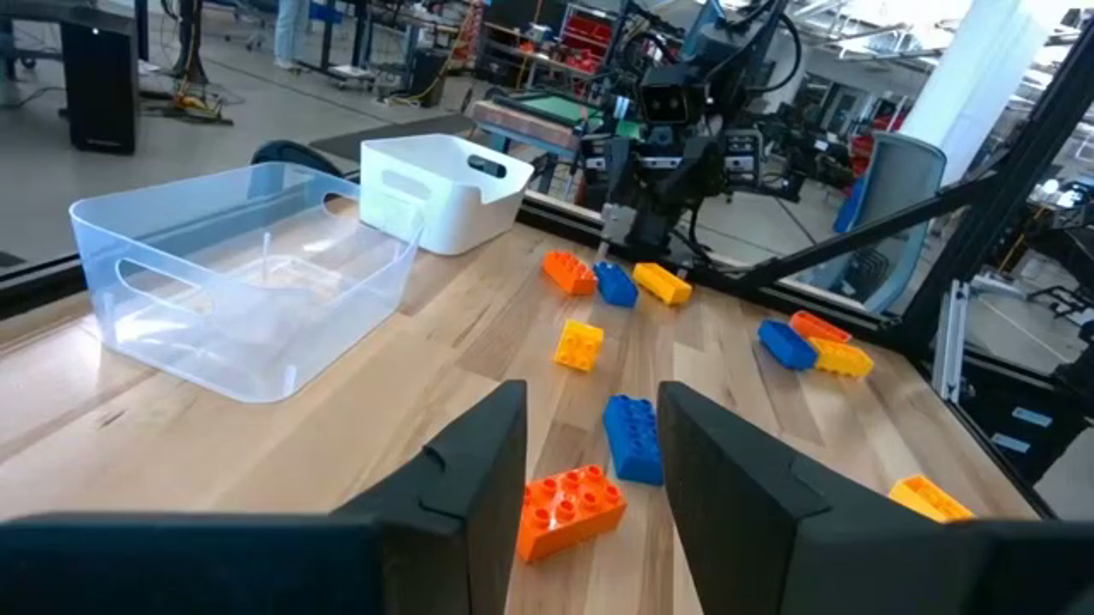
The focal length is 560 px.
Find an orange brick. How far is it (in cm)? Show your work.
Pixel: (583, 339)
Edge pixels: (573, 366), (586, 325)
Apparent size = √((586 - 573)² + (366 - 325)²) = 43 px
Actual size ≈ 3.4 cm
Distance from the camera = focal length · actual size / apparent size = 560 · 3.4 / 43 = 44.3 cm
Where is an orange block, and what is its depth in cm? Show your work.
Pixel: (575, 504)
Edge pixels: (552, 478), (578, 543)
Apparent size = √((578 - 552)² + (543 - 478)²) = 70 px
Actual size ≈ 3.5 cm
Distance from the camera = focal length · actual size / apparent size = 560 · 3.5 / 70 = 28.0 cm
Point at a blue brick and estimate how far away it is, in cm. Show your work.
Pixel: (792, 351)
Edge pixels: (763, 322), (809, 367)
Apparent size = √((809 - 763)² + (367 - 322)²) = 64 px
Actual size ≈ 6.8 cm
Distance from the camera = focal length · actual size / apparent size = 560 · 6.8 / 64 = 59.5 cm
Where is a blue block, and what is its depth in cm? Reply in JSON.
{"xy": [628, 412], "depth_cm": 37.5}
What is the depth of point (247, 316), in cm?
28.2
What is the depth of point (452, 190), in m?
0.541
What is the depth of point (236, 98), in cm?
425.7
